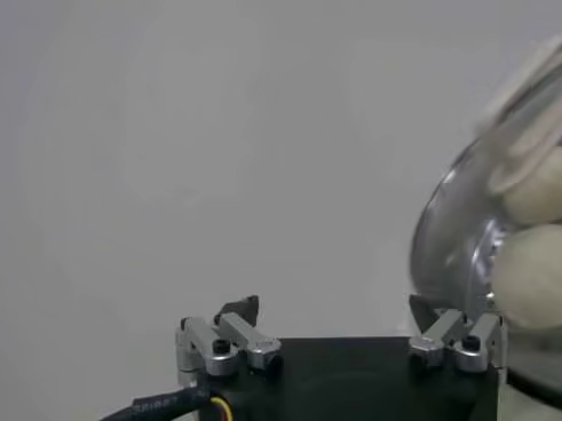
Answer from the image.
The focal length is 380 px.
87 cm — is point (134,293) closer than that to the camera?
yes
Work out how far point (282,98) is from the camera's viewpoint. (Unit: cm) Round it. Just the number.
53
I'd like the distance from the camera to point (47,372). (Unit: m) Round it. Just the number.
0.64
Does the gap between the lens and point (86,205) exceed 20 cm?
yes
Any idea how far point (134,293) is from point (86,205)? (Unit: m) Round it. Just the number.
0.15
